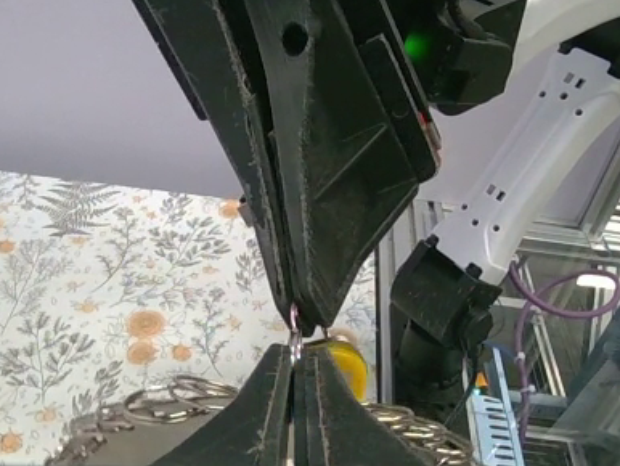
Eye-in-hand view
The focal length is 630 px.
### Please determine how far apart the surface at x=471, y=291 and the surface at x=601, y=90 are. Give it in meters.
Roughly 0.184 m in a straight line.

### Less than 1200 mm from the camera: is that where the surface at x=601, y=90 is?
Yes.

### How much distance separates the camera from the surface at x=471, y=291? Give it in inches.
20.6 in or so.

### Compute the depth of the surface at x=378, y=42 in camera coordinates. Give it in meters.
Estimated at 0.200 m.

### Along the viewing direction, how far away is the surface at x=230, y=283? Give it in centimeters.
Roughly 71.1 cm from the viewpoint.

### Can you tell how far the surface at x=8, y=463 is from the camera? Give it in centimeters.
Depth: 50.2 cm.

